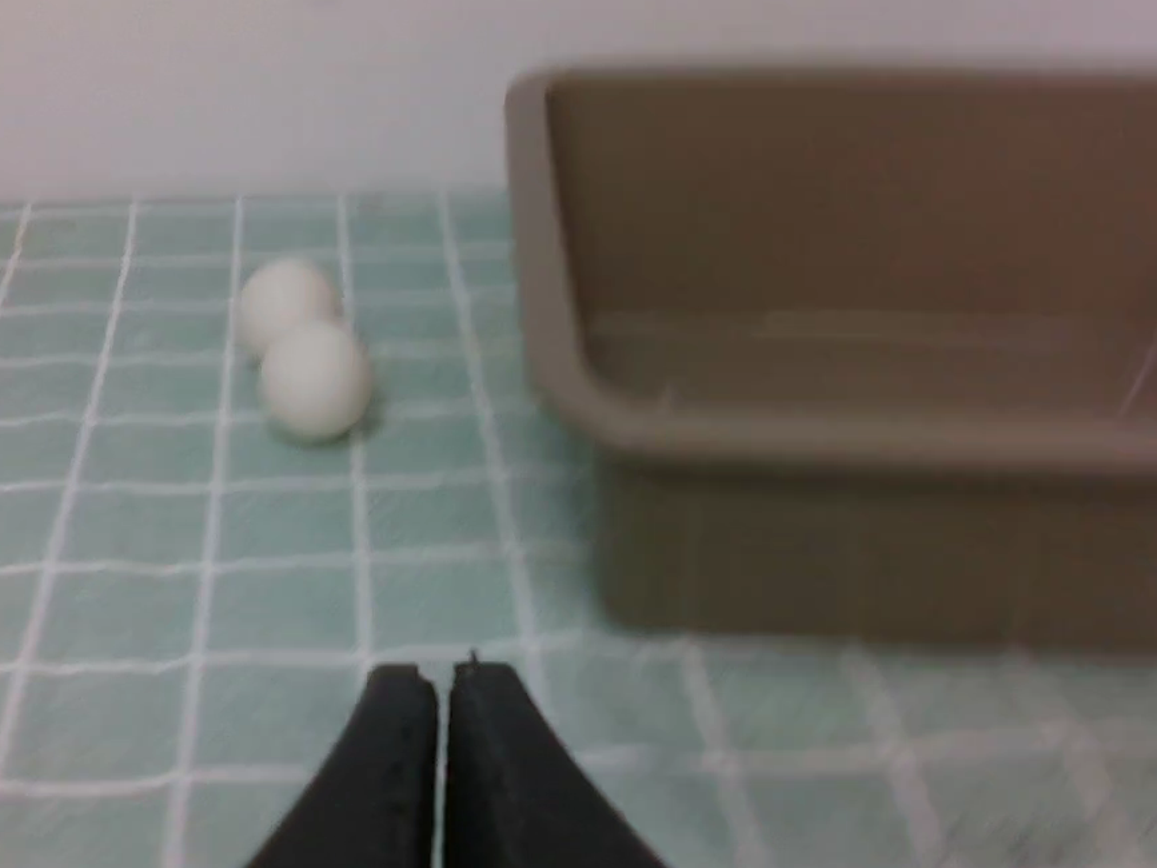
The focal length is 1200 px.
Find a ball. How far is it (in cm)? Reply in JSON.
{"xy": [318, 378], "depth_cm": 40.5}
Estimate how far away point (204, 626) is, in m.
0.348
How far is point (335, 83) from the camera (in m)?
0.537
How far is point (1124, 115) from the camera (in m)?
0.444
